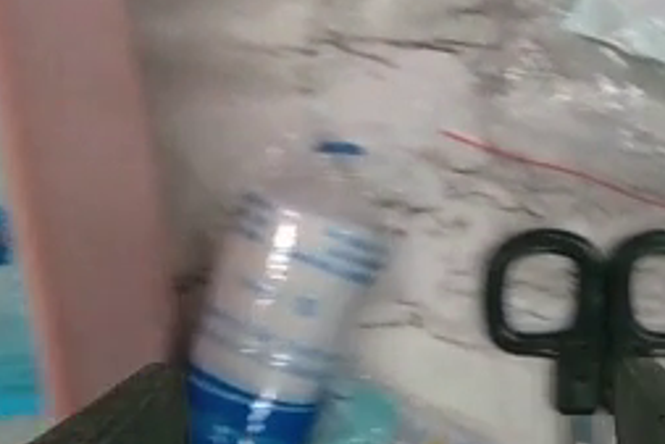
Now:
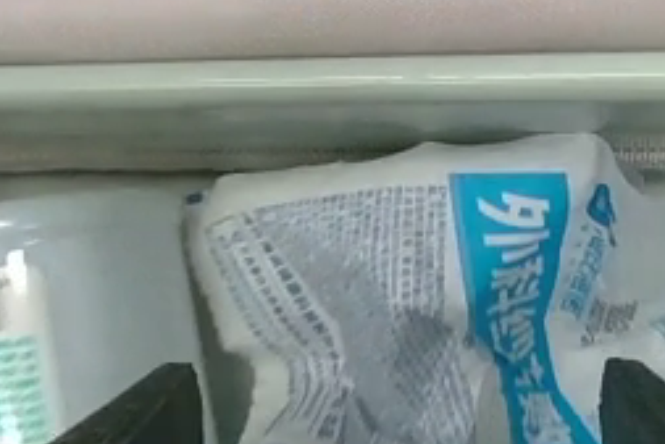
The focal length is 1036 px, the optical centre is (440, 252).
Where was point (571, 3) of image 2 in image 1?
out of view
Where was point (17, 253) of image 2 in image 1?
out of view
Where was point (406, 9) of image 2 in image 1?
out of view
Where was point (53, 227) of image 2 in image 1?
out of view
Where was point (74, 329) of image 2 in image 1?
out of view
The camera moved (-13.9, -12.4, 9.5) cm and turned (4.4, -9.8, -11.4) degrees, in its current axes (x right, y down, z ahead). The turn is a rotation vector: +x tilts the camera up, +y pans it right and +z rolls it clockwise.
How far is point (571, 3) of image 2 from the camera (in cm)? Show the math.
In image 1: out of view, so can't triangulate
Estimated depth ~ 11.3 cm
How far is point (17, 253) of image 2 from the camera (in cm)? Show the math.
In image 1: out of view, so can't triangulate
Estimated depth ~ 15.7 cm
